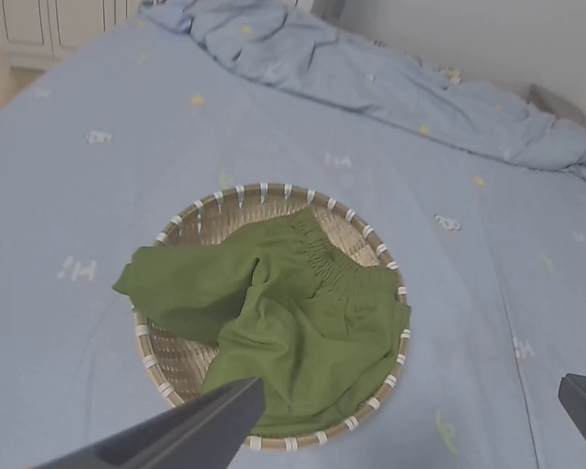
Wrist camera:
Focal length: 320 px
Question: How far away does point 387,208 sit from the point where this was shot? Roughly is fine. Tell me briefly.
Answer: Maybe 0.50 m.

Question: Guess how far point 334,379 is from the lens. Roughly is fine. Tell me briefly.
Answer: 0.27 m.

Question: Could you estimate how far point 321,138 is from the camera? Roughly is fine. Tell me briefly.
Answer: 0.59 m or so.

